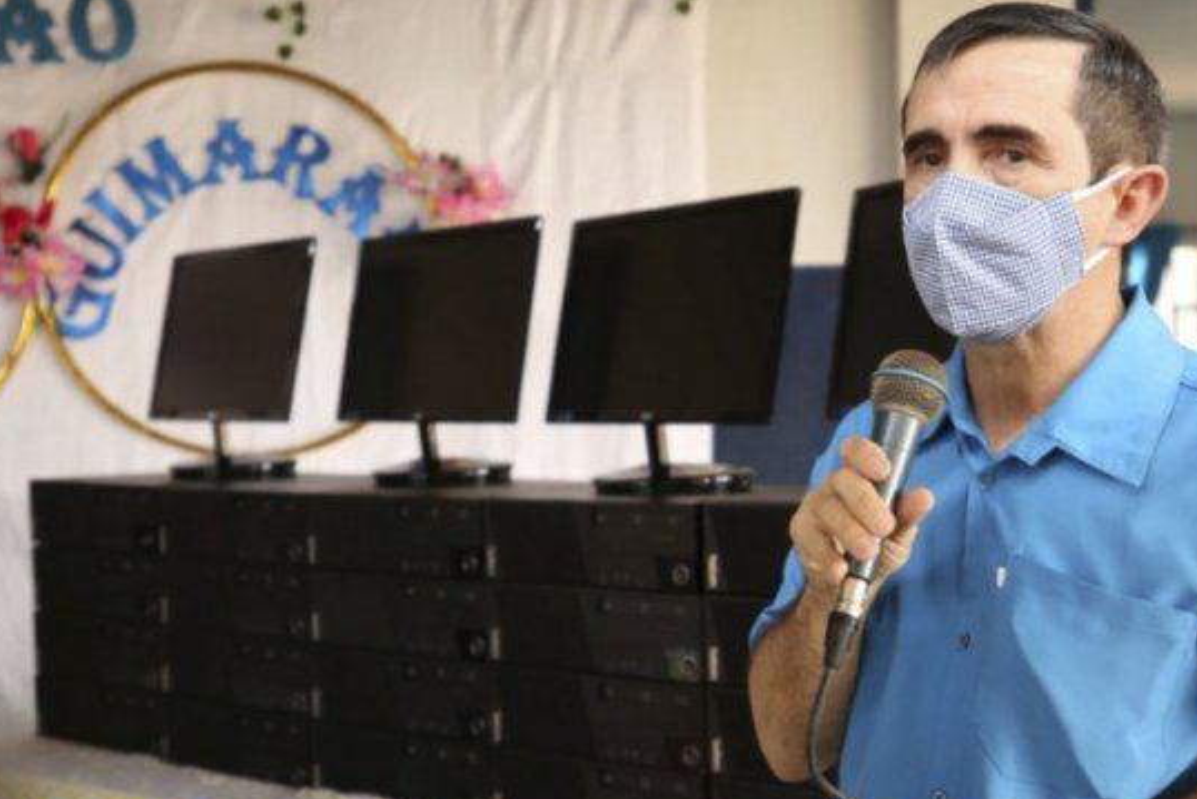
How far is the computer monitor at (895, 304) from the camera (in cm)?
263.7
